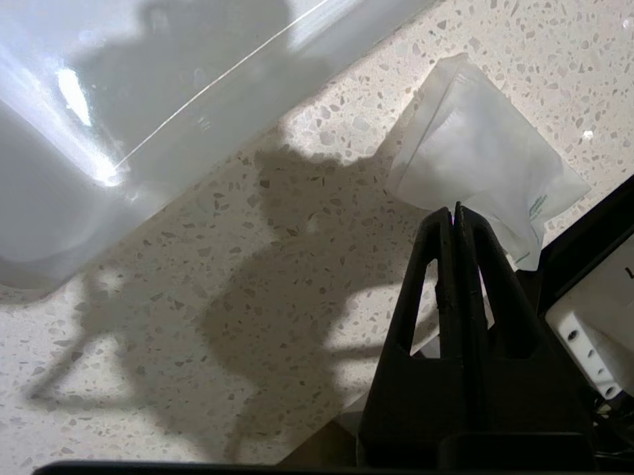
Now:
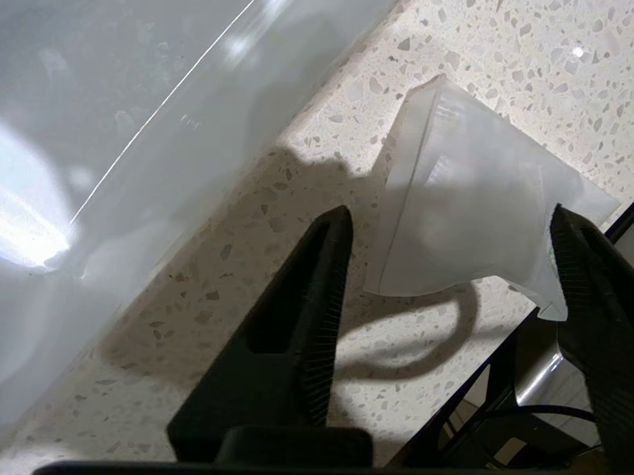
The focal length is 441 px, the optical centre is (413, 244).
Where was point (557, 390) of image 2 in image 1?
hidden
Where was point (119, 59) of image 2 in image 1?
[210, 29]
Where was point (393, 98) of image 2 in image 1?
[427, 62]
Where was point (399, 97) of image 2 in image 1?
[432, 62]
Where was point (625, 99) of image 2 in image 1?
[602, 108]
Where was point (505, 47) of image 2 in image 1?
[514, 44]
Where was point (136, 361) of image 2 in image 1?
[194, 222]
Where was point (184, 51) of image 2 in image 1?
[262, 32]
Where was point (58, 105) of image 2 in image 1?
[154, 54]
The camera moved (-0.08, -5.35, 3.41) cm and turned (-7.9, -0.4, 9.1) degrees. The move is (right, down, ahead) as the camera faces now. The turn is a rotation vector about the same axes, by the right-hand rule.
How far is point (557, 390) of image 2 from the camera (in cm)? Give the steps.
Match in image 1: hidden, so can't triangulate
Estimated depth: about 32.9 cm
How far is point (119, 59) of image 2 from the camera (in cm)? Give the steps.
Match in image 1: (210, 29)
Lens distortion: small
With the camera's turn undone = (210, 29) rotated by (7.9, 0.4, -9.1) degrees = (160, -12)
Disparity in y = -12 - 59 = -71 px
Pixels from centre = -12 - 244 = -256 px
Depth = (focal length * move down - pixels from centre * move ahead) / disparity = (441 * (-5.35) - (-256) * 3.41) / (-71) = (-2359.35 - (-872.96)) / (-71) = -1486.39 / (-71) = 20.9 cm
